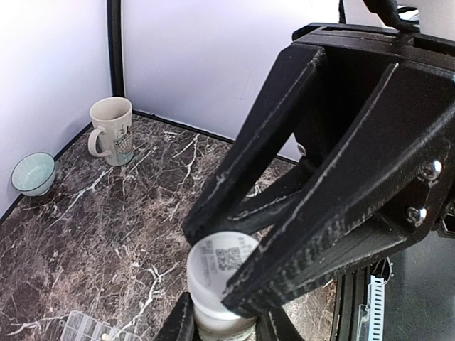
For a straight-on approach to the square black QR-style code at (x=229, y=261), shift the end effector 0.0 cm right and 3.1 cm up.
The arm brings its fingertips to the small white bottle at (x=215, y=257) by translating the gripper 0.4 cm left, 3.2 cm up and 0.6 cm back.
